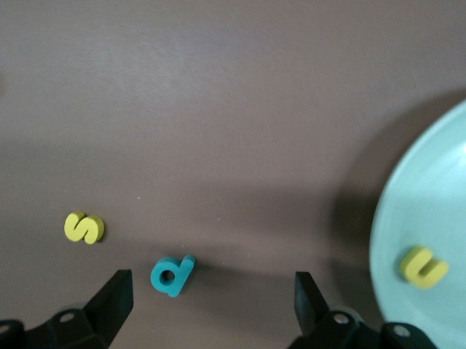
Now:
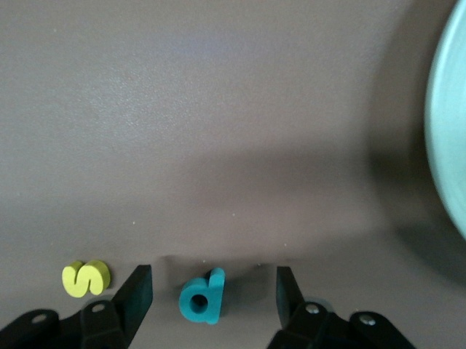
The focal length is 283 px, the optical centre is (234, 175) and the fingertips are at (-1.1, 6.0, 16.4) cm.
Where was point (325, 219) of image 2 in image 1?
[285, 245]
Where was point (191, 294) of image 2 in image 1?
[163, 268]
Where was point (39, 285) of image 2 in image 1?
[43, 221]
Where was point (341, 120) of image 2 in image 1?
[323, 178]
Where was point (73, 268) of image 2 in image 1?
[77, 217]
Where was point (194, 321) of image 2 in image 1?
[158, 289]
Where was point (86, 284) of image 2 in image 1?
[83, 232]
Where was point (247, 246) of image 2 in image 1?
[220, 245]
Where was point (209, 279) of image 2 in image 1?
[181, 261]
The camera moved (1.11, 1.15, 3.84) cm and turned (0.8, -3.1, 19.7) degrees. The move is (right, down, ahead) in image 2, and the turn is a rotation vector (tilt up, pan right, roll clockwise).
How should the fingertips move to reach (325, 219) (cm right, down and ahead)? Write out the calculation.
In image 1: (285, 245)
Lens distortion: small
With the camera's turn undone = (285, 245) rotated by (-0.8, 3.1, -19.7) degrees = (323, 226)
Disparity in y = 226 − 219 = 7 px, too small to triangulate
Depth ≈ 15.6 cm
Right of the camera = (x − centre x) × depth / focal length = (325 − 234) × 15.6 / 283 = 5.0 cm
Down from the camera = (y − centre y) × depth / focal length = (219 − 175) × 15.6 / 283 = 2.4 cm
Offset = (right, down, depth) − fingertips = (5.0, 2.4, 15.6) − (-1.1, 6.0, 16.4) = (6.1, -3.6, -0.8) cm
Is that point where the fingertips would close? no
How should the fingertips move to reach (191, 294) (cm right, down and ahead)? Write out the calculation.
In image 1: (163, 268)
Lens distortion: small
With the camera's turn undone = (163, 268) rotated by (-0.8, 3.1, -19.7) degrees = (214, 287)
Disparity in x = 214 − 191 = 23 px
Pixels from centre = 214 − 234 = -20 px
Depth = (focal length × move right − pixels from centre × move ahead) / disparity = (283 × 1.11 − (-20) × 3.84) / 23 = (314.13 − (-76.8)) / 23 = 390.93 / 23 = 17.0 cm
Right of the camera = (x − centre x) × depth / focal length = (191 − 234) × 17.0 / 283 = -2.6 cm
Down from the camera = (y − centre y) × depth / focal length = (294 − 175) × 17.0 / 283 = 7.1 cm
Offset = (right, down, depth) − fingertips = (-2.6, 7.1, 17.0) − (-1.1, 6.0, 16.4) = (-1.5, 1.1, 0.6) cm
Is that point where the fingertips would close? maybe
